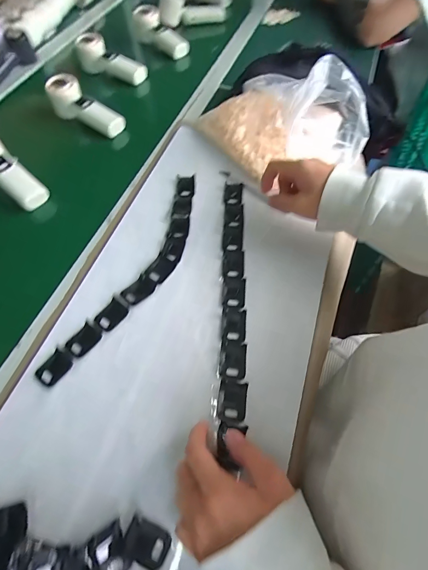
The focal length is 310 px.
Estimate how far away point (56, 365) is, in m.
0.351
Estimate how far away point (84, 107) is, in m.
0.571
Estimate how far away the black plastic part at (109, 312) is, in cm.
38.5
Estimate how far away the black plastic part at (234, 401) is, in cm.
32.9
